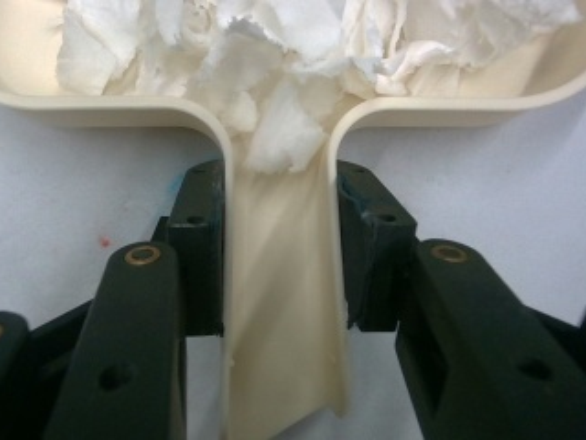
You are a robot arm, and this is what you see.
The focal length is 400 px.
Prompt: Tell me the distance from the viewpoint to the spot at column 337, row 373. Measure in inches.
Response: 3.5

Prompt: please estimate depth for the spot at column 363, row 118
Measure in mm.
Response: 93

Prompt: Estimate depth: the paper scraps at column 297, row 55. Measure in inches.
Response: 3.7

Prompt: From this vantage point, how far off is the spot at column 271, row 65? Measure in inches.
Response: 3.6

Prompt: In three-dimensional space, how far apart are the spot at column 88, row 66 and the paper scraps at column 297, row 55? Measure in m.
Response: 0.055

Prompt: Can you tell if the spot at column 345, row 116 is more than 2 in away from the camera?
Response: yep

